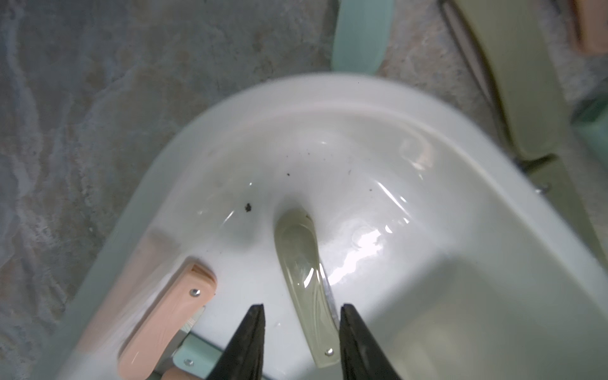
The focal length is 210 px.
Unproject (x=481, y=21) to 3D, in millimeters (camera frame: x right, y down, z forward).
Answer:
(74, -66, 87)

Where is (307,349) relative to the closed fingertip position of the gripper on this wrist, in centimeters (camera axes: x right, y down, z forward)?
(0.5, 4.8, 5.0)

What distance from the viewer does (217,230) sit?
0.118m

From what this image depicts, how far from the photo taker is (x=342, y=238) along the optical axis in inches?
4.66

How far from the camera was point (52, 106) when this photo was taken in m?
0.104

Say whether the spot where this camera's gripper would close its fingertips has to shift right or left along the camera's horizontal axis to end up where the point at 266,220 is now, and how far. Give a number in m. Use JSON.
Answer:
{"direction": "left", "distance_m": 0.018}

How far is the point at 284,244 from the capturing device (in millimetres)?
112

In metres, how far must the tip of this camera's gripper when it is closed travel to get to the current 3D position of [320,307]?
0.035

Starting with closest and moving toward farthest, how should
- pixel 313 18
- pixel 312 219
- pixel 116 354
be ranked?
pixel 313 18, pixel 312 219, pixel 116 354

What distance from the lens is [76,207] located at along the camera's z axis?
120 mm

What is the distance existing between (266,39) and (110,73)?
0.243 ft

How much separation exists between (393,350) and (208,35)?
0.193 meters

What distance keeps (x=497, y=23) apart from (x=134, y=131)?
0.169m

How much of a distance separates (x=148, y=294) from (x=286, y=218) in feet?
0.319

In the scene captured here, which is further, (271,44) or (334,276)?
(334,276)

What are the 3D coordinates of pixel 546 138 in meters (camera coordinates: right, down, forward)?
(0.116, -0.025, 0.100)

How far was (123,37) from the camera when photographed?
0.095 m

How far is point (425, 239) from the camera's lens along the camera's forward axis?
0.379 feet

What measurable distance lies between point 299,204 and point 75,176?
0.121 metres

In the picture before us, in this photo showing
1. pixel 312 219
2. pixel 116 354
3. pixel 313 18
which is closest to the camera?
pixel 313 18

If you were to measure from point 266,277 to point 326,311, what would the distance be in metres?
0.040

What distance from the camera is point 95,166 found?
4.42 inches

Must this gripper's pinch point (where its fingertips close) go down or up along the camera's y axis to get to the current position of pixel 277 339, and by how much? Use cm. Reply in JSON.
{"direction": "down", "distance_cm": 4.1}

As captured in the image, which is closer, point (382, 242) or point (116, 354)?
point (382, 242)

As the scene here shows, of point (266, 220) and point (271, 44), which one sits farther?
point (266, 220)

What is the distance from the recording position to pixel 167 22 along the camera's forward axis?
9.2 cm

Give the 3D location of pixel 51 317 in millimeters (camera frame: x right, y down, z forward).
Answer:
(-169, 79, 144)
